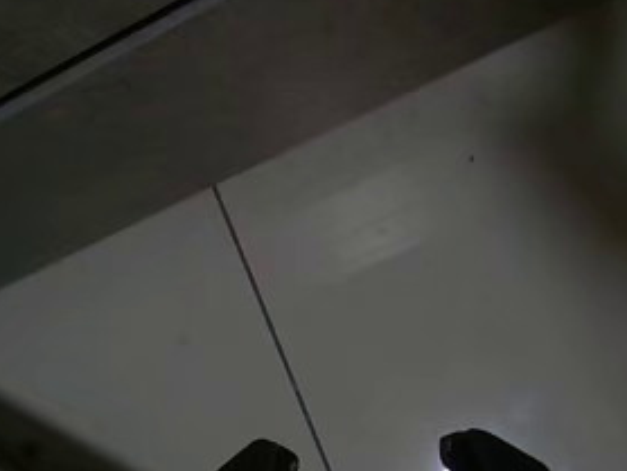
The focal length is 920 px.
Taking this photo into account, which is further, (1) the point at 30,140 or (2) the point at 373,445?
(2) the point at 373,445

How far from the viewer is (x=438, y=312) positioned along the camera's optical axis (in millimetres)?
671

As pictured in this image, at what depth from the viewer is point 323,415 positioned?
26.89 inches

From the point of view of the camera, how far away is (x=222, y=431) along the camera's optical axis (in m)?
0.70

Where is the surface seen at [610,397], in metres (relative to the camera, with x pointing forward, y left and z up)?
(0.643, -0.208, -0.115)

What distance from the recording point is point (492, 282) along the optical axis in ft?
2.18

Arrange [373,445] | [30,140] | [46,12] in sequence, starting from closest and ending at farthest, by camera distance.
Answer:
[46,12] < [30,140] < [373,445]

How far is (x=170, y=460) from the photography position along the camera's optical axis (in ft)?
2.33

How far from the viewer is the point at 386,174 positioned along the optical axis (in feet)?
2.24

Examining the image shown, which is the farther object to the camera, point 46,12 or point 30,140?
point 30,140

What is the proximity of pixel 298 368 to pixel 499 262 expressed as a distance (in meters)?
0.17

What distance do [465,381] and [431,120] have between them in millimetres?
191

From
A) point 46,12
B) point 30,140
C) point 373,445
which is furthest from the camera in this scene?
point 373,445

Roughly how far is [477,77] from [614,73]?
0.304 ft

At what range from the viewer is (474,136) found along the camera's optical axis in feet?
2.20

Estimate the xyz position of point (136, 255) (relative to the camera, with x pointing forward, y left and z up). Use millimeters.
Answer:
(718, 140, -17)

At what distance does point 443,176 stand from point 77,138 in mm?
323

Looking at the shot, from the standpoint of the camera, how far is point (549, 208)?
65.8cm

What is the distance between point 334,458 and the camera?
680mm

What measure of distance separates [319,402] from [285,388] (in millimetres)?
28

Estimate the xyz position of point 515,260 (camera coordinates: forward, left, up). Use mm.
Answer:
(661, -143, -19)

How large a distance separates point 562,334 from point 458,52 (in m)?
0.22
